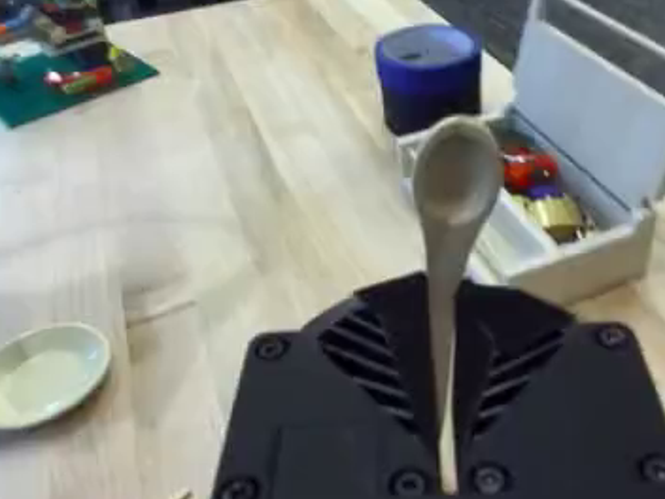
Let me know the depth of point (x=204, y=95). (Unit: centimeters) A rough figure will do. Its depth is about 74 centimeters.
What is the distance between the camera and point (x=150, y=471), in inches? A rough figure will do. Somewhere near 15 inches.
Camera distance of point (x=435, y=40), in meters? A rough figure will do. Roughly 0.64 meters.
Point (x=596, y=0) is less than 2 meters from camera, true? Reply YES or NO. NO.
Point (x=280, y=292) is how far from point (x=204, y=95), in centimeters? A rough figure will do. Approximately 33 centimeters.
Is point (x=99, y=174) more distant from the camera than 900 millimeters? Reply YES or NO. NO.
